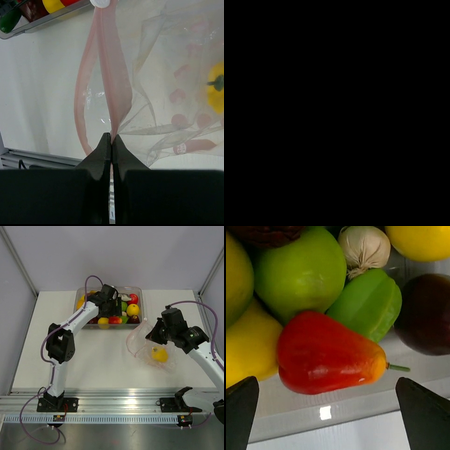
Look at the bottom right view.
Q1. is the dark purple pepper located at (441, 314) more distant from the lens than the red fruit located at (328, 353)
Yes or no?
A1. yes

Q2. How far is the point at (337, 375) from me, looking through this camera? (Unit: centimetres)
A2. 17.1 cm

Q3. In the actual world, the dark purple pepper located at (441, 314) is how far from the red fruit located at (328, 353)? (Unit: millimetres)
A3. 98 mm

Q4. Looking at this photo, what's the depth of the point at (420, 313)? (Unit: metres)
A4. 0.215 m

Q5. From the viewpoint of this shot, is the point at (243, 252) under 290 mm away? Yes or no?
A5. yes

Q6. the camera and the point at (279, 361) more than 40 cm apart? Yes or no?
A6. no

